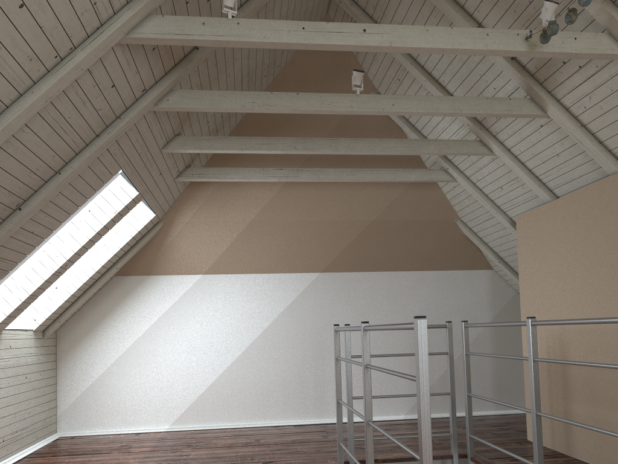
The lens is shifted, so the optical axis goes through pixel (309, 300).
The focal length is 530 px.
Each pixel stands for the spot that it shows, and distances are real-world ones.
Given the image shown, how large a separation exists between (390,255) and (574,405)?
6.57 feet

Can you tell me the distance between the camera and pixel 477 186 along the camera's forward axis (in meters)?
3.89

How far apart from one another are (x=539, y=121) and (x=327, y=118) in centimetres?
155

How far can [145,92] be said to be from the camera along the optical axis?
245 cm

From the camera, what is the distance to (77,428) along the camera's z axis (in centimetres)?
431

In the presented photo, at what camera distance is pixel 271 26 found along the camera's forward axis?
6.54 ft

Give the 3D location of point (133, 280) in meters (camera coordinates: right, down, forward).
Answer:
(-1.47, -0.18, 4.44)

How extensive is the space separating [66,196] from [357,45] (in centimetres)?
158

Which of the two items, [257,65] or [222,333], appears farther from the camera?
[222,333]

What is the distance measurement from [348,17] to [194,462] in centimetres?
297

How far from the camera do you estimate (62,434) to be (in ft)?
14.0

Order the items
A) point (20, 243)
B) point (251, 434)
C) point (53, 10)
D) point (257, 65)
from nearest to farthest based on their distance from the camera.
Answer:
point (53, 10)
point (20, 243)
point (257, 65)
point (251, 434)

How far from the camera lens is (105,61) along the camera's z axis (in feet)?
6.66

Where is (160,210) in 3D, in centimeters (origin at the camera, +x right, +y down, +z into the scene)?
(-112, -68, 401)

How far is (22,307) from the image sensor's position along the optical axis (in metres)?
3.33

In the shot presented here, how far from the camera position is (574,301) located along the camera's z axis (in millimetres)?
3080

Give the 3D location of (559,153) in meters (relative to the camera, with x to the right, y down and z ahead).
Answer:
(1.41, -0.83, 3.00)

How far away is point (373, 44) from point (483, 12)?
0.92 metres

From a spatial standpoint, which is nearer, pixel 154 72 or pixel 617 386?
pixel 154 72

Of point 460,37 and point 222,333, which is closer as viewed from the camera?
point 460,37

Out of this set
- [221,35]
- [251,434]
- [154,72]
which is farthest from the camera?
[251,434]

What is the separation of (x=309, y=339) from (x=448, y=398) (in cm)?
134

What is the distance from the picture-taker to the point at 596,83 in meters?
2.44
